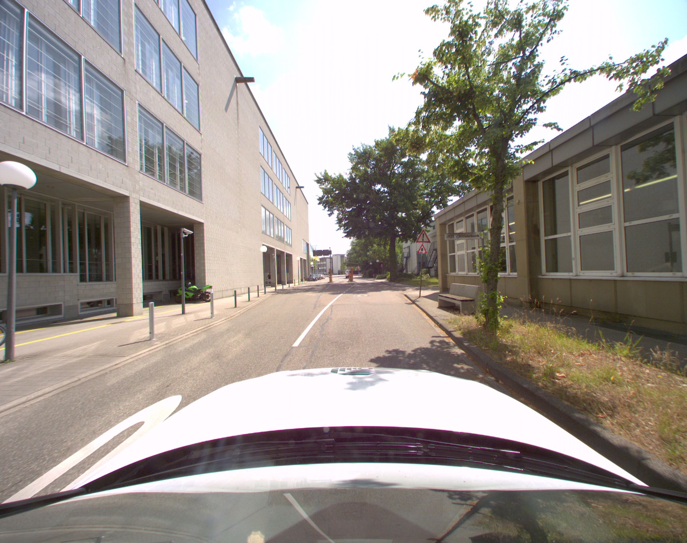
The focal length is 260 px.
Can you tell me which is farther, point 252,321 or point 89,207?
point 89,207

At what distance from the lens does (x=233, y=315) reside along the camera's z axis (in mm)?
10213

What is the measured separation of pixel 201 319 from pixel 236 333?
10.5 feet

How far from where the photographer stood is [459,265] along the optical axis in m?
14.9

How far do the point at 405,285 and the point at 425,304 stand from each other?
51.2ft

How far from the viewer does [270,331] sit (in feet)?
22.7

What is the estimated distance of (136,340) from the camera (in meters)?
6.37

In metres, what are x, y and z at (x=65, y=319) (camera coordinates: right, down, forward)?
(-10.98, 1.91, 9.98)

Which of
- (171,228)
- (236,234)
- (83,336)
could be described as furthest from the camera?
(236,234)

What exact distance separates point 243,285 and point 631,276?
21.7 meters

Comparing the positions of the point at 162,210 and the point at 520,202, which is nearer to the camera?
the point at 520,202

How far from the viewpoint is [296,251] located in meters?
46.4

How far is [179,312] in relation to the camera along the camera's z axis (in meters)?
11.1

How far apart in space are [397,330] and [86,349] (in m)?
7.10

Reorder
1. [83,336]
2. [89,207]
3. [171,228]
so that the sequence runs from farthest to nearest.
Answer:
[171,228] → [89,207] → [83,336]

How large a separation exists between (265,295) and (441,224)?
14000mm

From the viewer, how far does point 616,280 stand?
6103 millimetres

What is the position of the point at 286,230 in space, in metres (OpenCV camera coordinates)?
(-9.43, -5.94, 39.29)

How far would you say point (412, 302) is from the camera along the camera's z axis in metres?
12.2

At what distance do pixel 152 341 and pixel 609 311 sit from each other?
36.8 feet

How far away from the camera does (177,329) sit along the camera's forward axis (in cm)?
761

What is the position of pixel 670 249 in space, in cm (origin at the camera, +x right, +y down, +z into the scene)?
(650, -41, 518)

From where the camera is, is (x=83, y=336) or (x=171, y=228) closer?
(x=83, y=336)
